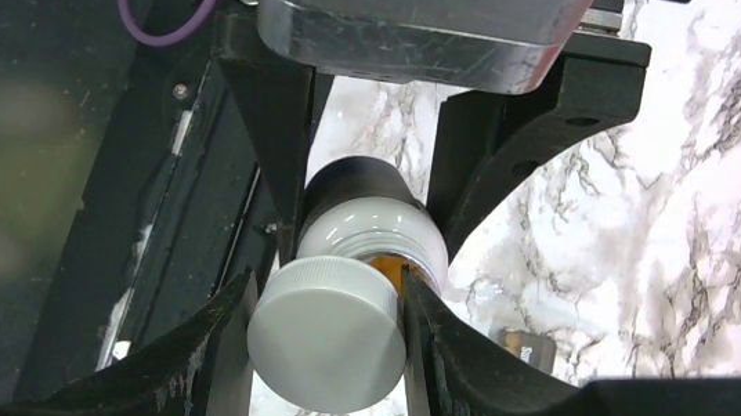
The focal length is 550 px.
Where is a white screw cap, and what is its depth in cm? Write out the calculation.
Location: (325, 339)
Opposite edges: (248, 335), (401, 335)
Span in pixels = 401 - 248 = 153 px
Actual span ≈ 3.6 cm
Distance from the camera = focal length * actual span / span in pixels = 550 * 3.6 / 153 = 12.9 cm
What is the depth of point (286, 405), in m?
0.398
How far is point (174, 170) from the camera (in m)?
0.421
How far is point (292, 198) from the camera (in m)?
0.175
